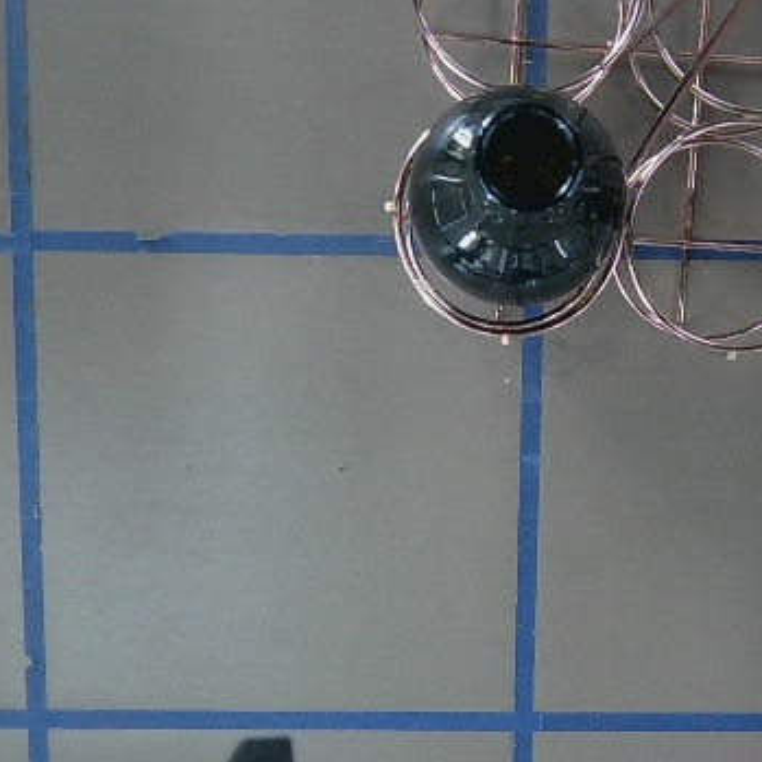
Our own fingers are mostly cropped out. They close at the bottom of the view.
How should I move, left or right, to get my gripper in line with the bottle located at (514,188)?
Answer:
Left.
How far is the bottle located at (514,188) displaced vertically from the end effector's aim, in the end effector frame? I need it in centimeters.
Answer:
9.6 centimetres up.
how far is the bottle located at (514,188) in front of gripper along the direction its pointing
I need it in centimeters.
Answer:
~8.1 centimetres.
